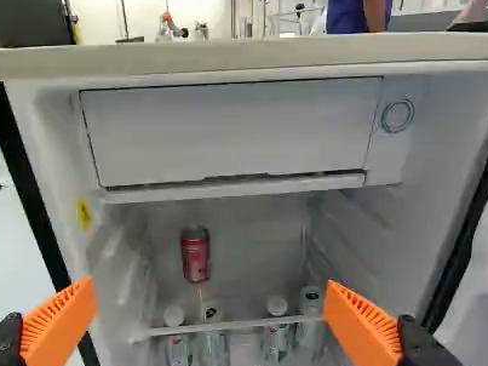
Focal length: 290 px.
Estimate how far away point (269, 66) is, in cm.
22.9
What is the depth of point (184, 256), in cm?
55.7
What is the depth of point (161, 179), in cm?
35.1
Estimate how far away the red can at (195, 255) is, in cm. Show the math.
Physical size ~ 11.2 cm
Edges: (195, 228), (195, 284)
Apparent size = 284 - 228 = 56 px
Distance from the camera = focal length * physical size / apparent size = 290 * 11.2 / 56 = 58.0 cm
